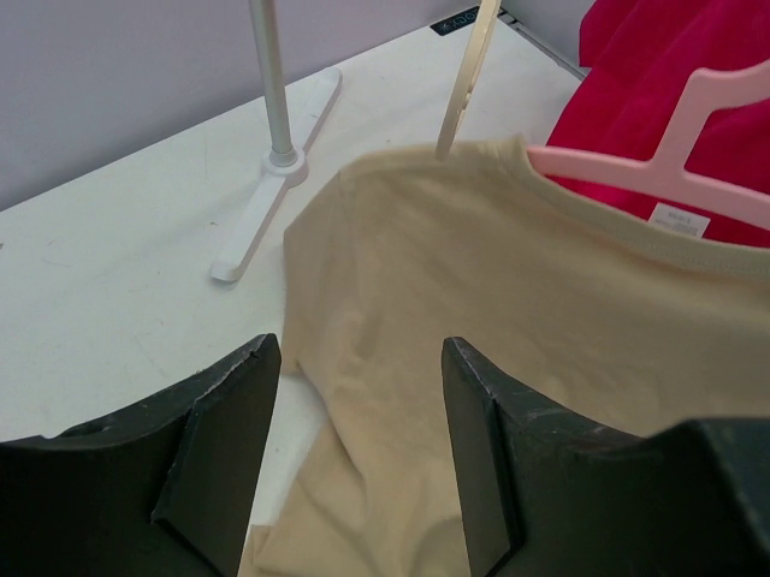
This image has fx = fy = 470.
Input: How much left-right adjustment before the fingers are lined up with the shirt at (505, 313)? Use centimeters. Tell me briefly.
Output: Roughly 10.6 cm to the right for the shirt at (505, 313).
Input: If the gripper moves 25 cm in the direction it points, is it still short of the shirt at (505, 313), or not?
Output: no
